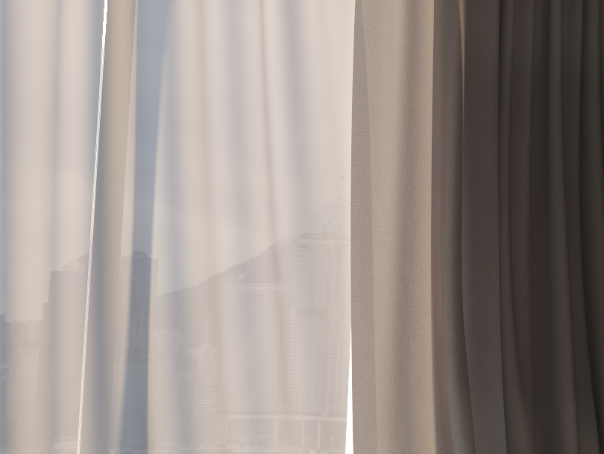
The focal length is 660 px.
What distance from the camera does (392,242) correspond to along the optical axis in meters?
1.88

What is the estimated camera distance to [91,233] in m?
1.63

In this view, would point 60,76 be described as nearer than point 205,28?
Yes

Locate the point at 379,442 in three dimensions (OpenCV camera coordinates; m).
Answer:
(0.22, 0.61, 1.85)

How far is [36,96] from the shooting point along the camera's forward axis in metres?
1.51

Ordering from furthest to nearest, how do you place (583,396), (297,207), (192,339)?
(583,396)
(297,207)
(192,339)

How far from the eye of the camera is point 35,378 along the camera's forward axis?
1501 mm

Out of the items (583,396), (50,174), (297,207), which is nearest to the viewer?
(50,174)

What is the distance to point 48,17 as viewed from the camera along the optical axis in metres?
1.53

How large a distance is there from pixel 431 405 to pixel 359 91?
2.97ft

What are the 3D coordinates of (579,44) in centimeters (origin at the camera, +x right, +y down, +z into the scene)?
(93, -61, 212)

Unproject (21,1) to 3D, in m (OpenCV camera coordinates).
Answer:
(-0.61, -0.49, 1.51)

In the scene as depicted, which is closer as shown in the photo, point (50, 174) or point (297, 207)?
point (50, 174)

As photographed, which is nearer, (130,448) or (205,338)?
(130,448)

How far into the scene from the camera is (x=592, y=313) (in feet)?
6.76

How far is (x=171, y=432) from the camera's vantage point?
170 cm

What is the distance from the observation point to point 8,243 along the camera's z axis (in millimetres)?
1508

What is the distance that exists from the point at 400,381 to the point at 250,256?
56cm

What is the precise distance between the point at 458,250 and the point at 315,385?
1.81ft

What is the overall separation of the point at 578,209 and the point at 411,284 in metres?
0.67

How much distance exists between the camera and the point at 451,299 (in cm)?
181

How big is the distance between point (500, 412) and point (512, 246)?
499 mm

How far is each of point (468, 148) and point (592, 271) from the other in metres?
0.60
